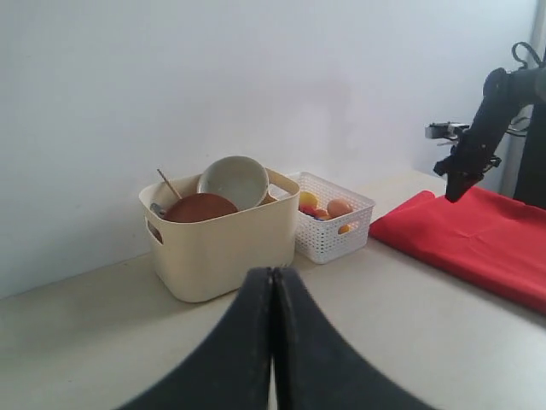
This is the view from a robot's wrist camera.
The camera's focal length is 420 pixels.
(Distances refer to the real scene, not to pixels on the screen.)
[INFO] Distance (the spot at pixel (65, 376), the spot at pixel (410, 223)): 65cm
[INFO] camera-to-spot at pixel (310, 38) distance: 82cm
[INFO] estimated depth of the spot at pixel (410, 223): 85cm
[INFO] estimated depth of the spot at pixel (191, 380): 6cm
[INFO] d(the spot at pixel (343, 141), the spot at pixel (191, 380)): 93cm
